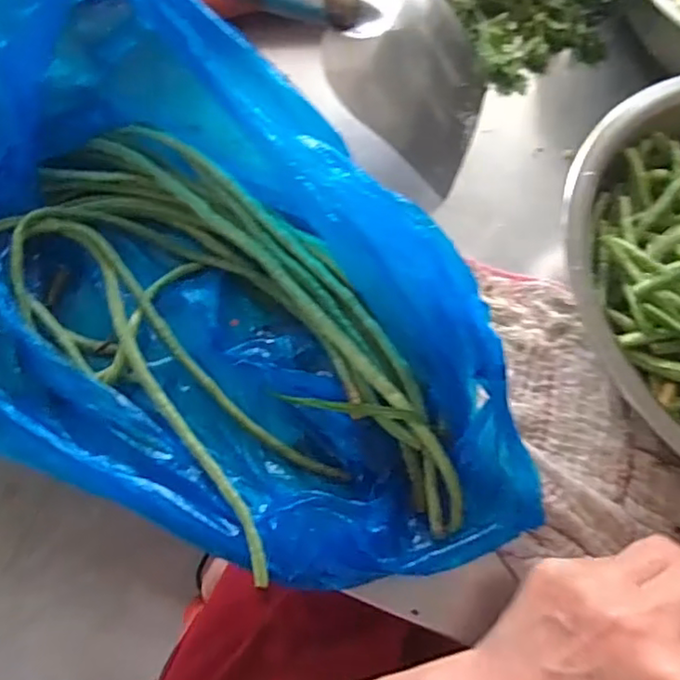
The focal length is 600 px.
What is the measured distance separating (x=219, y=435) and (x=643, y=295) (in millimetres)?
248

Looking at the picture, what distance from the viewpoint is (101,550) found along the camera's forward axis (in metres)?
1.06

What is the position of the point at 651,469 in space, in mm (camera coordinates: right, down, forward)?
(177, 73, 366)

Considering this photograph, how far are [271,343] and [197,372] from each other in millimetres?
47

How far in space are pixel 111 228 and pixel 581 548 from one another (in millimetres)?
337

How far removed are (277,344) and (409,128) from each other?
178 millimetres

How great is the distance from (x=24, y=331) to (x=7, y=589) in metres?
0.89

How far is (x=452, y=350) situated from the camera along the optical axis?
1.034ft

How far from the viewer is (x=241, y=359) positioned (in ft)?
1.13

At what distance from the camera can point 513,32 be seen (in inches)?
19.17

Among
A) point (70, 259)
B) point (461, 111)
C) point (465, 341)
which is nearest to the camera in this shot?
point (465, 341)

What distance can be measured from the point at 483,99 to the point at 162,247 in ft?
0.90

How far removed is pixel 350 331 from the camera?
1.156 feet

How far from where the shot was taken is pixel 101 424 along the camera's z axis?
32.9cm

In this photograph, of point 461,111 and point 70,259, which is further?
point 461,111

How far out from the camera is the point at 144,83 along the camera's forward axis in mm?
375

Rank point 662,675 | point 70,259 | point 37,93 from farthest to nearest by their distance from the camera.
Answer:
1. point 70,259
2. point 37,93
3. point 662,675

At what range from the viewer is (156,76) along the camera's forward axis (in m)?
0.37

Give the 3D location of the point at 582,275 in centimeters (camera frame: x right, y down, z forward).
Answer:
(12.5, -3.4, 32.2)

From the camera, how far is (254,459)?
34.6cm

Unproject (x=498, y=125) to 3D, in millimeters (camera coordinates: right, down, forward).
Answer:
(120, -164, 461)

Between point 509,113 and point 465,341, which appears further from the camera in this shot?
point 509,113

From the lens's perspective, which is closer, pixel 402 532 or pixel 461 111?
pixel 402 532
